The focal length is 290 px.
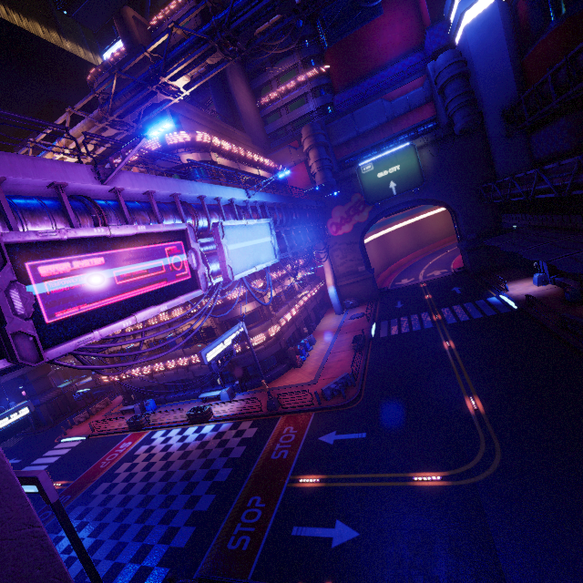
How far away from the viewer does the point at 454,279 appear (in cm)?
3991

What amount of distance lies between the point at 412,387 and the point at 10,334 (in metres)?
20.0

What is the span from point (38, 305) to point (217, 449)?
16.9 meters

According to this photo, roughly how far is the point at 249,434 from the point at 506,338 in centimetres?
1983

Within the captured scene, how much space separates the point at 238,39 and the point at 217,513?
26341 mm

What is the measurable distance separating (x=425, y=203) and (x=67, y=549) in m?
47.3

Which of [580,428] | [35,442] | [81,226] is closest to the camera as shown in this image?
[81,226]

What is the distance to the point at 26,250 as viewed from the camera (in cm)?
695

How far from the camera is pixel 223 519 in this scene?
1430cm

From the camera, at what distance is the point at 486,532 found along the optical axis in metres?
10.0

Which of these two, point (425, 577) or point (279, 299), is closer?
point (425, 577)

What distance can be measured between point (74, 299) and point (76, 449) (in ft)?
97.1

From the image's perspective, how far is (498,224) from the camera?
119 ft

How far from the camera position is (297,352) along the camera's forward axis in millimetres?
29078

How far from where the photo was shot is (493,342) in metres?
21.3

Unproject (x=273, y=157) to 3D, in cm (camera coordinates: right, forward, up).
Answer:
(-269, 4422, 2038)

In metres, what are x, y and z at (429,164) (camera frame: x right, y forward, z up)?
(17.44, 36.84, 16.06)

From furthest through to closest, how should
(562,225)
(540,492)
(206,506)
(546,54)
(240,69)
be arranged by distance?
(240,69), (546,54), (562,225), (206,506), (540,492)

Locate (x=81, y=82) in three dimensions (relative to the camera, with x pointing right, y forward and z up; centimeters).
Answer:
(-5672, 7875, 5648)

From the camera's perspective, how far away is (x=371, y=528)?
37.6 feet

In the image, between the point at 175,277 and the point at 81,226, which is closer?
the point at 81,226

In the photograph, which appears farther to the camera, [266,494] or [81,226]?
[266,494]

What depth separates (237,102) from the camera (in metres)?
41.4
